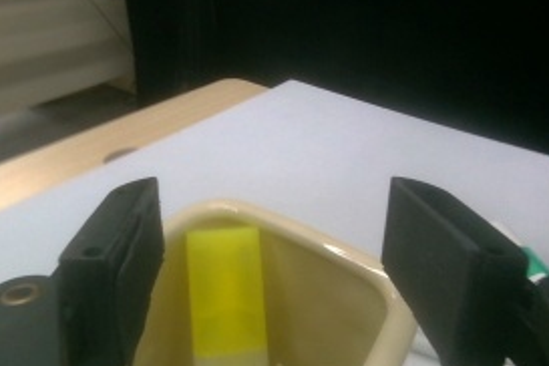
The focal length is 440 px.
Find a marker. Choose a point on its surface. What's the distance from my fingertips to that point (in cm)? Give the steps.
Where the fingertips would meet: at (268, 212), depth ≈ 11.4 cm
Marker: at (226, 294), depth ≈ 13.9 cm
Ahead = object depth - fingertip depth = 13.9 - 11.4 = 2.5 cm
Right of the fingertips ≈ -1.1 cm
Down from the fingertips ≈ 2.8 cm
Distance = sqrt(ahead^2 + right^2 + down^2) = sqrt(2.5^2 + (-1.1)^2 + 2.8^2) = 3.9 cm
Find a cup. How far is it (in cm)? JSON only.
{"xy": [367, 294], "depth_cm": 13.0}
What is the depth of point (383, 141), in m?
0.43
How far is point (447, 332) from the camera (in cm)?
7.5
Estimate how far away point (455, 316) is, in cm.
7.2
